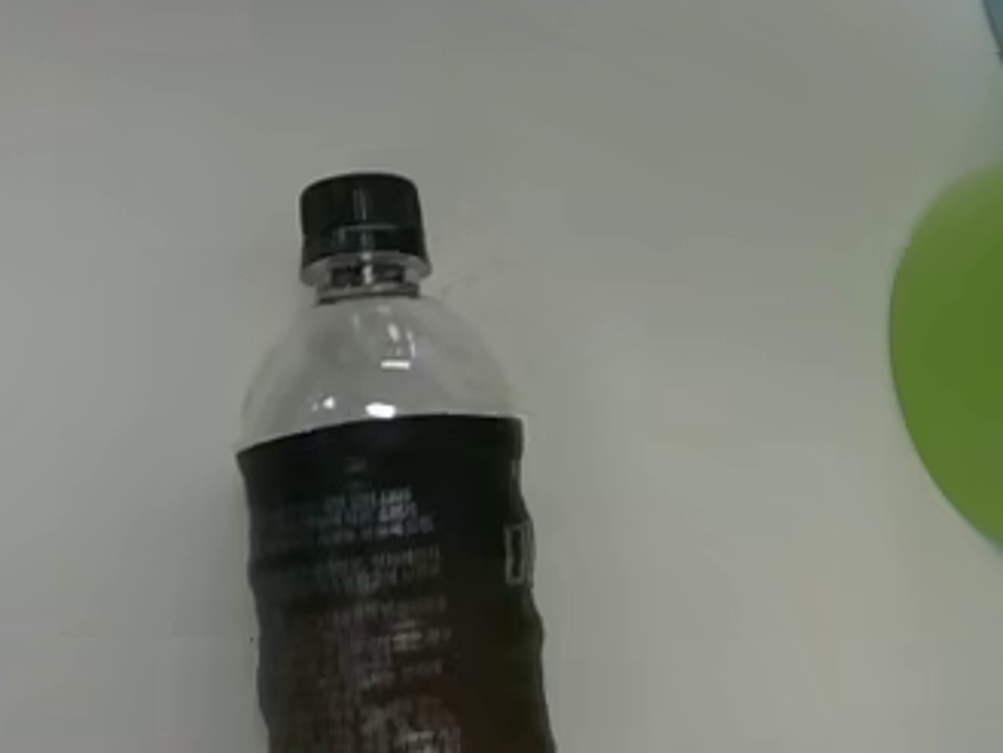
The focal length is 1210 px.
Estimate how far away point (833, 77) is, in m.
0.422
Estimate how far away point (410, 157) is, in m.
0.345
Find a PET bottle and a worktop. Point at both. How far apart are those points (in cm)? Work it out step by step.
PET bottle: pixel (403, 690), depth ≈ 25.9 cm
Worktop: pixel (721, 16), depth ≈ 40.3 cm
Gap in the image plane ≈ 21.6 cm
Depth gap = 40.3 − 25.9 = 14.4 cm
Distance = √(gap in the image plane² + depth gap²) = √(21.6² + 14.4²) = 26.0 cm
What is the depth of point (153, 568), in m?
0.299
